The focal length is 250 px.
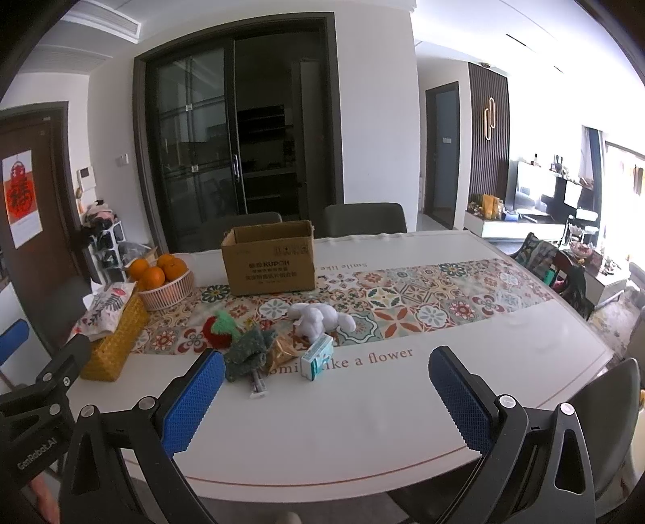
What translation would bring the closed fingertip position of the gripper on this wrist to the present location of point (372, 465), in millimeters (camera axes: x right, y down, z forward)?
(62, 222, 136)

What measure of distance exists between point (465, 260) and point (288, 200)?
3.08 meters

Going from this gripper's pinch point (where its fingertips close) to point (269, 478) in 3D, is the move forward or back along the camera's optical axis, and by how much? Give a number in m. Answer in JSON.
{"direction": "forward", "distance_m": 0.122}

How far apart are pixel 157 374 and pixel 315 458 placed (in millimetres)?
361

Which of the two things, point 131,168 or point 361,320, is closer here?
point 361,320

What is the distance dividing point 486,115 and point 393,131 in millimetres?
1701

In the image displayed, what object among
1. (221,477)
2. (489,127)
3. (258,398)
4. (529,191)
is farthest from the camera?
(529,191)

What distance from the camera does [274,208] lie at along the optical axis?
3.50 metres

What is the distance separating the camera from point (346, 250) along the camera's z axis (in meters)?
0.87

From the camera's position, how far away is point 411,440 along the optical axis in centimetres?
29.3

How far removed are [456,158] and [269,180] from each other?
2.62 meters

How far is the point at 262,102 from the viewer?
2.72m

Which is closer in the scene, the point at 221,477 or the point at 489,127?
the point at 221,477

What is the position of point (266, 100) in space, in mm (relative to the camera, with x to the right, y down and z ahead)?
(-812, -2417, 2684)

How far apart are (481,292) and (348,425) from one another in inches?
20.57

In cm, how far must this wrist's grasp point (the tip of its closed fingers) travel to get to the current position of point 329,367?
32.8

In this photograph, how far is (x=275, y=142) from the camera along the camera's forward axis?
127.89 inches

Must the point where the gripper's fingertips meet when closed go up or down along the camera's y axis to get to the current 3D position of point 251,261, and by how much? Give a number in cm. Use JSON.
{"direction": "up", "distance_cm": 7.6}

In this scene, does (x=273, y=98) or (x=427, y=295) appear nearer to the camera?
(x=427, y=295)

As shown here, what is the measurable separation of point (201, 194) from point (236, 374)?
1719mm

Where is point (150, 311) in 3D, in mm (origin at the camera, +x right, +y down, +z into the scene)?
(-512, 98, 588)

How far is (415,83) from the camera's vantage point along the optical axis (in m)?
1.30

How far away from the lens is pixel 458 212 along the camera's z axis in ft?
9.24

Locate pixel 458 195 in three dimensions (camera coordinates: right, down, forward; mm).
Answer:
(1708, -1063, 2760)

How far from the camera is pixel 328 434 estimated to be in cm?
31.5

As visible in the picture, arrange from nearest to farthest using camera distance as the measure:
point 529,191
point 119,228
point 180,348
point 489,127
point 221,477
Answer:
point 221,477
point 180,348
point 119,228
point 489,127
point 529,191

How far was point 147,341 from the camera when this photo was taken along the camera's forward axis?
1.592 ft
